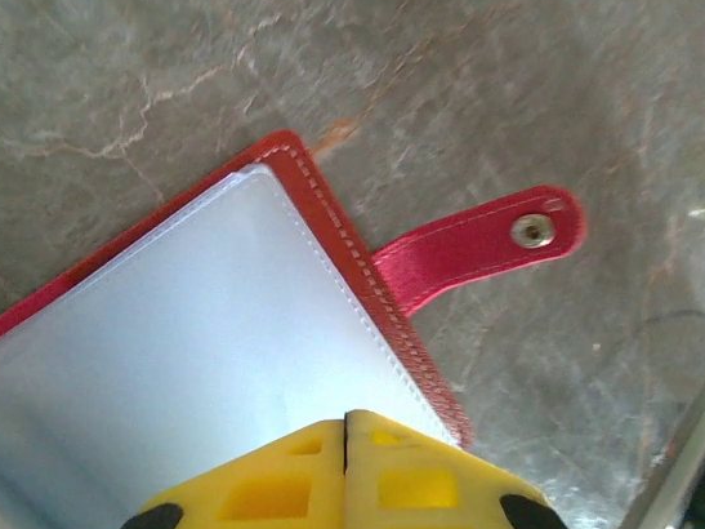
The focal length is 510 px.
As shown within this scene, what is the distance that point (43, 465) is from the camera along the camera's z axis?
85 mm

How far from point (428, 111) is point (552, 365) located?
0.108 meters

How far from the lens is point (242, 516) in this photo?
0.221 feet

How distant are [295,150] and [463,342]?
8.3 cm

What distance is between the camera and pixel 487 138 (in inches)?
7.01

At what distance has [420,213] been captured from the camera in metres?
0.154

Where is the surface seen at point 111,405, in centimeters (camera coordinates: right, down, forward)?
(-4.4, 2.6, 9.2)

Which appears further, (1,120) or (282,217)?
(282,217)

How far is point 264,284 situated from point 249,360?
0.055ft

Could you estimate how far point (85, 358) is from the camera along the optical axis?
90mm

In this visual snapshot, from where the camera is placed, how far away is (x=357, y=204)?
13.8 cm

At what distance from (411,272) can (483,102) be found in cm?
7.6

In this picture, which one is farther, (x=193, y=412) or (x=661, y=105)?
(x=661, y=105)

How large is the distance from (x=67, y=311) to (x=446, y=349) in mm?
107

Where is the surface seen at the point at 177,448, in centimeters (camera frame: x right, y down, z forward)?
(-3.5, 3.6, 10.0)

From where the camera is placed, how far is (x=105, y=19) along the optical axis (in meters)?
0.099

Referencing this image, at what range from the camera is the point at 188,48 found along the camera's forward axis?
0.359 ft

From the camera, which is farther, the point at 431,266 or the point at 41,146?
the point at 431,266

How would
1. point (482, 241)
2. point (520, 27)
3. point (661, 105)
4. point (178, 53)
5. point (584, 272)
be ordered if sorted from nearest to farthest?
point (178, 53) → point (482, 241) → point (520, 27) → point (584, 272) → point (661, 105)

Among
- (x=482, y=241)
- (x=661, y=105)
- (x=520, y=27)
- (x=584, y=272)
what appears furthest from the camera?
(x=661, y=105)

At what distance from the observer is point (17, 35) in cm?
8.9

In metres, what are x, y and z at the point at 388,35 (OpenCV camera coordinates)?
(0.011, -0.068, 0.149)

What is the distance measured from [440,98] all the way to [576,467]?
0.153 metres
